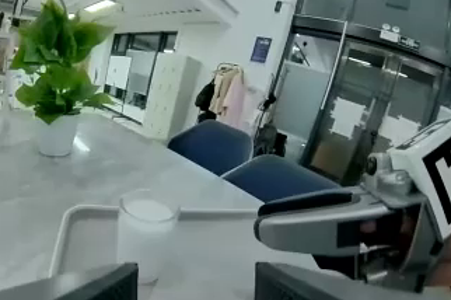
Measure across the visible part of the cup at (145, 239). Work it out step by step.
True span ≈ 4.5 cm
Opposite edges: (118, 231), (165, 246)
Span in the image = √((165 − 118)² + (246 − 231)²) = 49 px
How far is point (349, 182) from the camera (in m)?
2.949
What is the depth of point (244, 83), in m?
3.384
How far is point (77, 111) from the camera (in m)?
0.422
